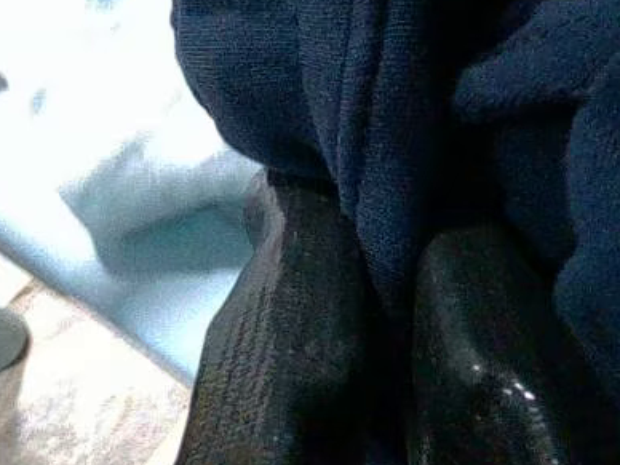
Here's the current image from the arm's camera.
sensor-to-spot at pixel (301,69) distance:
0.078 meters.
the spot at pixel (133,411)/the spot at pixel (125,250) farther from lens:
The spot at pixel (133,411).
Euclidean the spot at pixel (301,69)–the spot at pixel (218,106):
0.013 meters.
line length the spot at pixel (216,385) to the spot at pixel (125,250):
0.080 meters.
